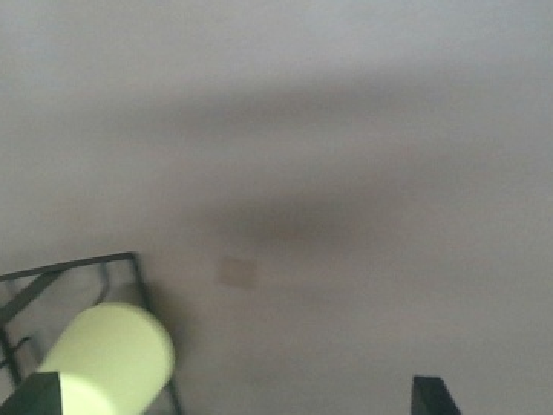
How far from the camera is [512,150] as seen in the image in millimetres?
411

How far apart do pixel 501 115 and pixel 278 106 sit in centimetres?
15.5

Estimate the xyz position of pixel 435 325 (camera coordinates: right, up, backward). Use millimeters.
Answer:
(121, -89, -455)

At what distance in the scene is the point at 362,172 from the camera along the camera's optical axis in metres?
0.426

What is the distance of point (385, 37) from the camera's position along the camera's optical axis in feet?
1.303

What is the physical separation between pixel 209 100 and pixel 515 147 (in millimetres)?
218

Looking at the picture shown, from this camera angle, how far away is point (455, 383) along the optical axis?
46.7 cm

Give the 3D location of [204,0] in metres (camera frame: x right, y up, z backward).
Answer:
(-0.050, 0.143, -0.401)

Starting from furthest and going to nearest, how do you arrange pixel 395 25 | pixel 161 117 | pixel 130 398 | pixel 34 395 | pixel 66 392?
pixel 161 117
pixel 395 25
pixel 130 398
pixel 66 392
pixel 34 395

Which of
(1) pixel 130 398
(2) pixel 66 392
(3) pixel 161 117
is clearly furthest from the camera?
(3) pixel 161 117

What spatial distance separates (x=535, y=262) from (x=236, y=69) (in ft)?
0.846

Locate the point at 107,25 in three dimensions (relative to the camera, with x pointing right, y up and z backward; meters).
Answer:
(-0.119, 0.129, -0.412)

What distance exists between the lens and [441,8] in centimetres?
38.8

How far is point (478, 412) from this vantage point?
472 mm

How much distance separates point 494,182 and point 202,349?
0.258m

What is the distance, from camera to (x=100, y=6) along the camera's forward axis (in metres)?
0.409

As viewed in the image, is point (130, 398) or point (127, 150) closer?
point (130, 398)

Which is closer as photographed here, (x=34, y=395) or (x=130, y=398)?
(x=34, y=395)

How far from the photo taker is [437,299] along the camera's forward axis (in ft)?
1.471

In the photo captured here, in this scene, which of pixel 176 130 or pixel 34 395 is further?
pixel 176 130

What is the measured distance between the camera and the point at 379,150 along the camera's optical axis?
42.0 cm

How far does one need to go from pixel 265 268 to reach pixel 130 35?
0.646ft

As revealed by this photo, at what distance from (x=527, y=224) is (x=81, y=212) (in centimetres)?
33.1
